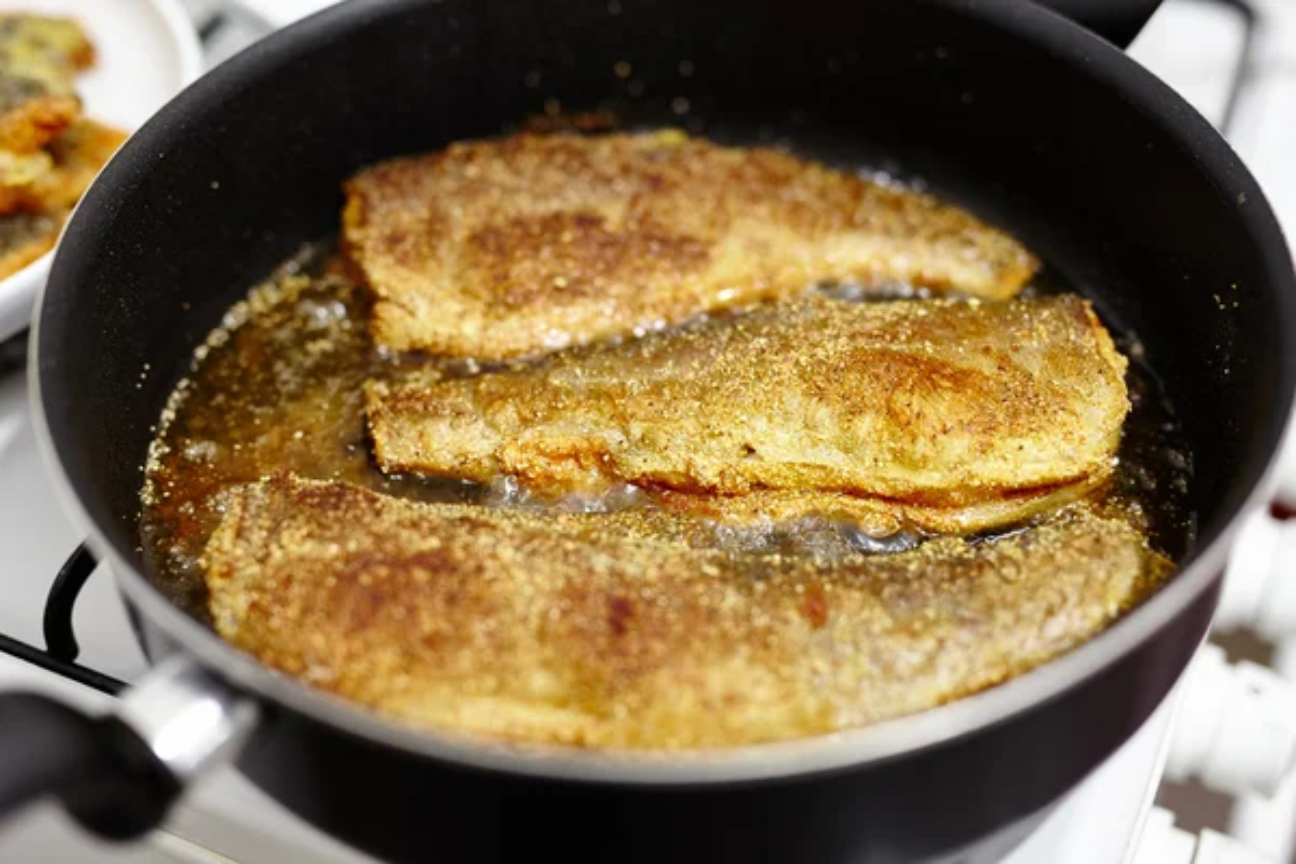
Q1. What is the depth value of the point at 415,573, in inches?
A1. About 16.2in.

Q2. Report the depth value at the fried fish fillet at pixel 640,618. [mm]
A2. I'd estimate 404mm.

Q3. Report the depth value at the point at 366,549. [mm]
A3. The camera is 418mm from the point at 366,549.

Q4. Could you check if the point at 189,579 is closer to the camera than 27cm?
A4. Nope.

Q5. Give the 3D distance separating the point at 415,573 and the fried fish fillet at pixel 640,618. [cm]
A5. About 4.8cm apart.

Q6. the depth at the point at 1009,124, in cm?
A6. I'd estimate 53.6cm.

